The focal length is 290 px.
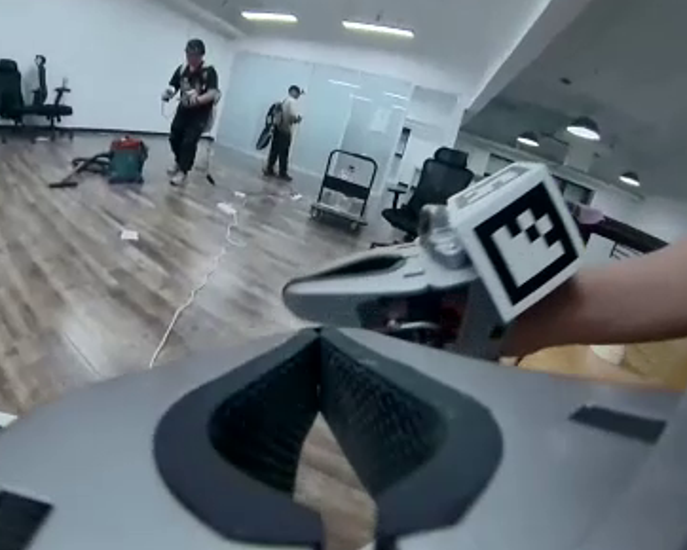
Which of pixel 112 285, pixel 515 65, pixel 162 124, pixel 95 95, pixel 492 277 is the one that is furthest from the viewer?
pixel 162 124

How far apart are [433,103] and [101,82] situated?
590.4 cm

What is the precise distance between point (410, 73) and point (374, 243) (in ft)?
11.797

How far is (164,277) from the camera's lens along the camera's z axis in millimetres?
1440

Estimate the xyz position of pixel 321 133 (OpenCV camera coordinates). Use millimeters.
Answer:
(-381, -2647, 4927)

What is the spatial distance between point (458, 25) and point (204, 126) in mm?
4605

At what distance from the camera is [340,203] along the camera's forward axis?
3.039 meters

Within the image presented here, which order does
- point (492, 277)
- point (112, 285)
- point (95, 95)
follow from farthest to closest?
point (95, 95) > point (112, 285) > point (492, 277)

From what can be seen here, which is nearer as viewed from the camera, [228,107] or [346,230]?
[346,230]

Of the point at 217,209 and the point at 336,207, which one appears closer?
the point at 217,209

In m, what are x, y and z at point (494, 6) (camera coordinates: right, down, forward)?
(2.440, -3.732, 2.803)

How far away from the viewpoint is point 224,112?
504.5 centimetres

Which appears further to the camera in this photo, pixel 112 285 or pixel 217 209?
pixel 217 209

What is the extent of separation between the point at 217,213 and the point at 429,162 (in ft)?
6.843

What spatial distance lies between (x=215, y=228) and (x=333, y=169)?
143.4 centimetres

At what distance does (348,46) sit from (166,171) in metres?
4.094

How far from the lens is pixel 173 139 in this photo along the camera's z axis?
8.176 ft

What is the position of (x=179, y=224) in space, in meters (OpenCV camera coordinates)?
(-1.268, -0.336, 1.989)

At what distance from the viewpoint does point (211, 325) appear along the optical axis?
4.312 feet

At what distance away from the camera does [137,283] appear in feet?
4.302

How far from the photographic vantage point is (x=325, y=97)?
4.676 meters

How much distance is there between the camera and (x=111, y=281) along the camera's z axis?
1231mm

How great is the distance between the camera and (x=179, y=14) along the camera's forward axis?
3.310 metres
